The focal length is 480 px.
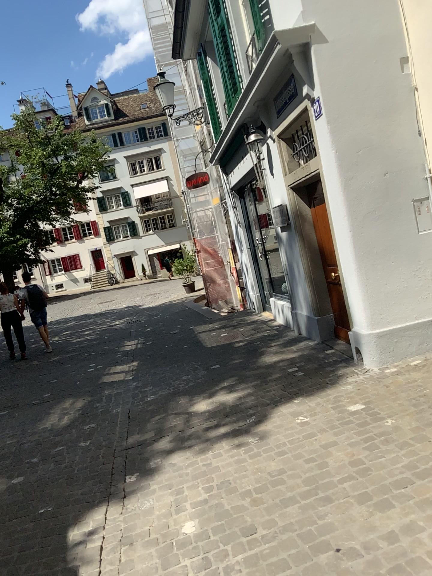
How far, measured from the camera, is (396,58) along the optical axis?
13.6 feet

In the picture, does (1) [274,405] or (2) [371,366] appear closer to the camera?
(1) [274,405]

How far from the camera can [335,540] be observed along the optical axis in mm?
2135

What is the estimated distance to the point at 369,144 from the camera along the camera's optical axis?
419cm

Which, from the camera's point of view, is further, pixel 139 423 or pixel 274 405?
pixel 139 423

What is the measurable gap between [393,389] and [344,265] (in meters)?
1.19

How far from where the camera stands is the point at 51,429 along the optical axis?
4.78 metres

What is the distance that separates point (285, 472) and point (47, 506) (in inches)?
63.7

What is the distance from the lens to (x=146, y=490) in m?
3.09

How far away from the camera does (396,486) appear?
7.87 ft

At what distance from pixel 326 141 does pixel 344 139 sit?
16 cm

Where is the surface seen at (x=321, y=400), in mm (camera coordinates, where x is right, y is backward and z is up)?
(836, -3809, -910)

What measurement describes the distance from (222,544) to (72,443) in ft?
7.81

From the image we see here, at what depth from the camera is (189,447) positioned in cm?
358

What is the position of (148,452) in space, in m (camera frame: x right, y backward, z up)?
(-0.53, -3.70, -1.29)

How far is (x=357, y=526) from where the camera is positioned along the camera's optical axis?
2.18 metres

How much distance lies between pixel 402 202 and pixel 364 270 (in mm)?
686

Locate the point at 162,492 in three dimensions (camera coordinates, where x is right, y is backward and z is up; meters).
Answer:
(-0.34, -3.00, -1.30)

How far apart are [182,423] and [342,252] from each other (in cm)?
208

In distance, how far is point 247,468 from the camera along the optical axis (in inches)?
118
